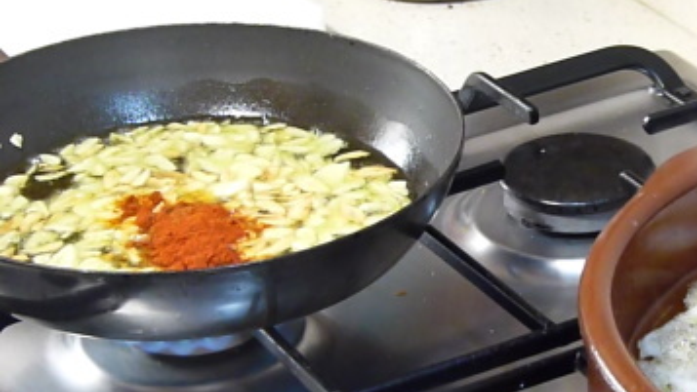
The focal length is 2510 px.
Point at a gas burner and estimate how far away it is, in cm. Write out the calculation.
Location: (571, 182)
Edge pixels: (504, 194), (653, 164)
Size in pixels = √((653 - 504)² + (194 - 164)²) = 152 px
True size ≈ 8.0 cm
Depth = focal length × true size / size in pixels = 2510 × 8.0 / 152 = 132.1 cm
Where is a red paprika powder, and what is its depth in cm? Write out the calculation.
Location: (186, 231)
Edge pixels: (122, 217), (256, 233)
Size in pixels = √((256 - 122)² + (233 - 217)²) = 135 px
True size ≈ 6.6 cm
Depth = focal length × true size / size in pixels = 2510 × 6.6 / 135 = 122.7 cm
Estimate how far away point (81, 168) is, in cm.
130.1
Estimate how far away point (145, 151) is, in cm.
131.2
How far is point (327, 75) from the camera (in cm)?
133.8
